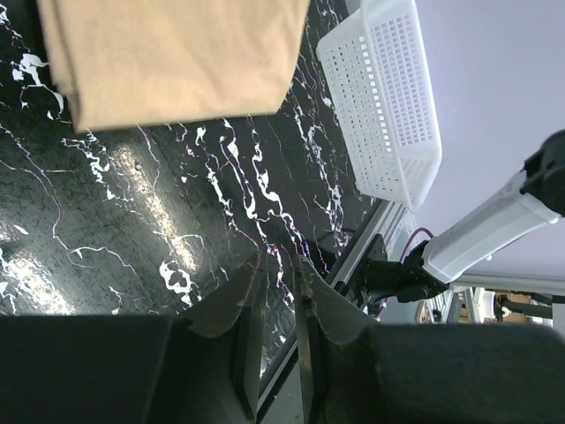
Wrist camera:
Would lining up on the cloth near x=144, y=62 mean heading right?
No

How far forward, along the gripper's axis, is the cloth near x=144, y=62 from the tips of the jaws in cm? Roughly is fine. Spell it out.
Nineteen centimetres

